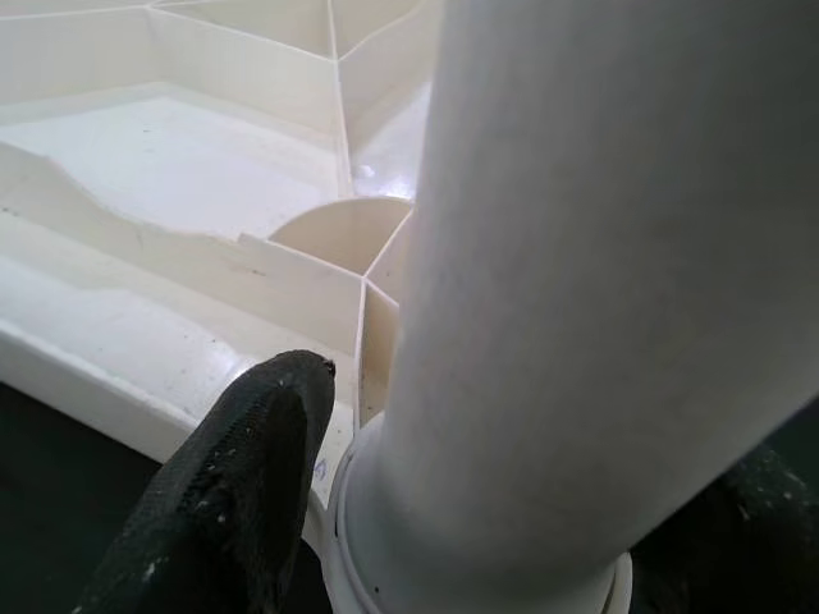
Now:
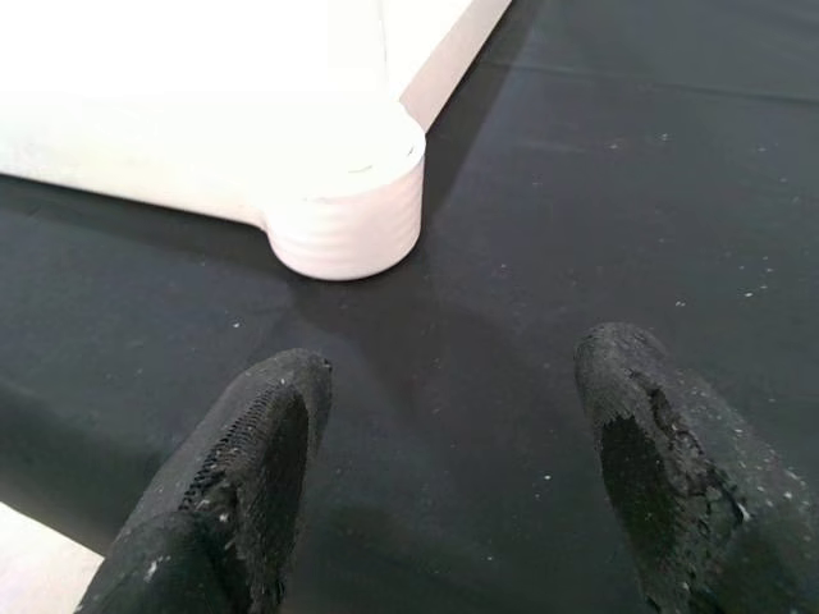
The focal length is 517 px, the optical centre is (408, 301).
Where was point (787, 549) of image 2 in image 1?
on the gripper
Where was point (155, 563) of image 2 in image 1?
on the gripper
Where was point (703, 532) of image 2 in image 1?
on the gripper
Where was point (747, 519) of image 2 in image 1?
on the gripper
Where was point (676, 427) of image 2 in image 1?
on the gripper
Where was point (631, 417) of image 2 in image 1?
on the gripper
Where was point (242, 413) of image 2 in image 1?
on the gripper
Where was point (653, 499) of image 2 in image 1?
on the gripper
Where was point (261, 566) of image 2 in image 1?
on the gripper
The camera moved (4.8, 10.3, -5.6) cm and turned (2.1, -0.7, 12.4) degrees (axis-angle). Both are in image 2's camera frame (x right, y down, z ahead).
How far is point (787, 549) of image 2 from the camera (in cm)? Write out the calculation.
In image 1: it moves with the camera, so can't triangulate
Depth: about 5.3 cm
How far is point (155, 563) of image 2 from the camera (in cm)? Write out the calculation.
In image 1: it moves with the camera, so can't triangulate
Depth: about 5.5 cm
